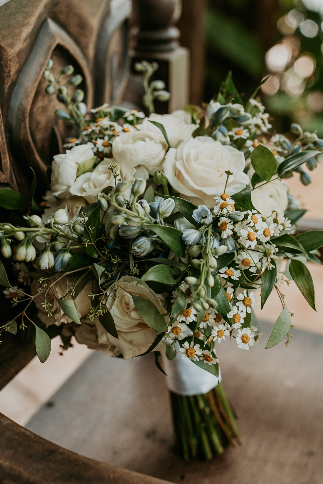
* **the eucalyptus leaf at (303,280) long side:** 4.9cm.
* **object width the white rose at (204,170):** 7.3cm.
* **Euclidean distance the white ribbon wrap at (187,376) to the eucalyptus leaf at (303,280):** 17.8cm.
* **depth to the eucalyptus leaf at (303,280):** 53.1cm.
